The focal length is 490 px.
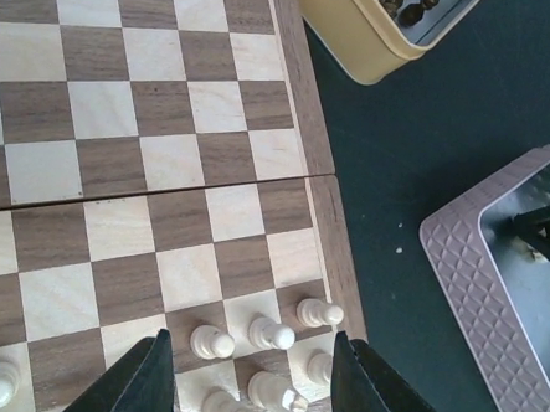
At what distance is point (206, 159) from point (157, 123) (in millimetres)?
32

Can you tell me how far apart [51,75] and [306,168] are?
0.14 metres

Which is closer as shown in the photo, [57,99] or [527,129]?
[57,99]

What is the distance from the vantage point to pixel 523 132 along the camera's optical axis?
16.74 inches

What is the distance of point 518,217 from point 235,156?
24.7cm

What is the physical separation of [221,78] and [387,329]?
192mm

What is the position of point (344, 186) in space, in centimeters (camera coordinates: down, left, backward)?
(-1.3, -4.6, -32.7)

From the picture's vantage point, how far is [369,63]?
0.33 m

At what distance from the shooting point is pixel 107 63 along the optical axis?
0.24 metres

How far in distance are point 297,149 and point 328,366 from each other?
120 mm

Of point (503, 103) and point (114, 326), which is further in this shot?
point (503, 103)

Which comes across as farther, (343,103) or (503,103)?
(503,103)

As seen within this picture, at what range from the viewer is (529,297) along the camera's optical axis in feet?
1.27

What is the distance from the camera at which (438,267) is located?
343 millimetres

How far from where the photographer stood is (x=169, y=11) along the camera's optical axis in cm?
26.0

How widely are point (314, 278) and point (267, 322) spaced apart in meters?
0.04

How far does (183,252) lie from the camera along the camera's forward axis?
24.1 cm

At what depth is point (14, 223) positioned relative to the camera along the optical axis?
0.21 metres

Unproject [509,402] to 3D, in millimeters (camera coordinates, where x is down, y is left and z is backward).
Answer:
(135, -161, -342)

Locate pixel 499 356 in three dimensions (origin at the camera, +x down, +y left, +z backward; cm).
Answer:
(10.1, -15.0, -33.2)

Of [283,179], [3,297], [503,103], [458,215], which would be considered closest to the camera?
[3,297]

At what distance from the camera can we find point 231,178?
0.855 feet

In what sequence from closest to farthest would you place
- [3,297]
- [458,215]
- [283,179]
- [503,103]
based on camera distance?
1. [3,297]
2. [283,179]
3. [458,215]
4. [503,103]
